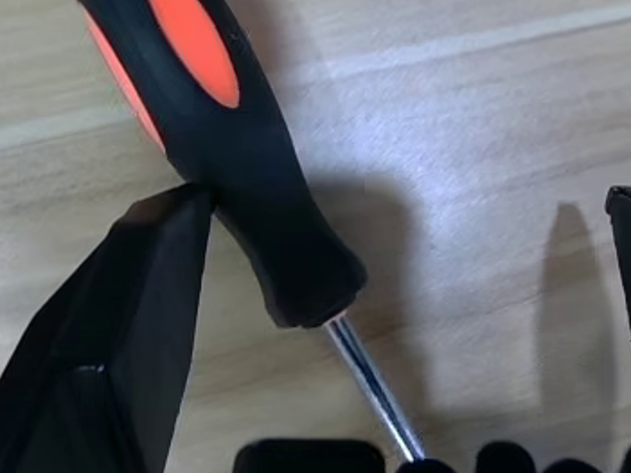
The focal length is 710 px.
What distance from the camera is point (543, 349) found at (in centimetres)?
14.1

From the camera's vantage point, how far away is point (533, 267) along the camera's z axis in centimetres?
14.1

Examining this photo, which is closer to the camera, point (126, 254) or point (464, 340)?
point (126, 254)

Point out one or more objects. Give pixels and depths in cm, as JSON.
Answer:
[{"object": "screwdriver", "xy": [196, 99], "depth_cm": 12.4}]

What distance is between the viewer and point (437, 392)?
0.142m

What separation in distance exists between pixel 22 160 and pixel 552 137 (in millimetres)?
108

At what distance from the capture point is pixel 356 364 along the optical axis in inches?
5.60

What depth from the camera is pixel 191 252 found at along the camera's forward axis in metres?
0.118

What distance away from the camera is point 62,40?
0.478 ft

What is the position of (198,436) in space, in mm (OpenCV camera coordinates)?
(-23, 39, 144)

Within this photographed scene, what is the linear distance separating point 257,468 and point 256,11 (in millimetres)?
105

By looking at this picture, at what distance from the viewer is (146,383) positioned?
9.4cm

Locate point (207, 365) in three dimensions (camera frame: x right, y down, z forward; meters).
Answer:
(-0.021, 0.025, 0.144)

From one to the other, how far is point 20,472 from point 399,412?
3.30 inches

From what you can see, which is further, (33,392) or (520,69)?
(520,69)

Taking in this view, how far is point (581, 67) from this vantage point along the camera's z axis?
0.140m

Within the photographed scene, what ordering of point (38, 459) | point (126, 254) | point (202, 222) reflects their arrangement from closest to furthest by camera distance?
point (38, 459) → point (126, 254) → point (202, 222)

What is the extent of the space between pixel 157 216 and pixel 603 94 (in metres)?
0.092
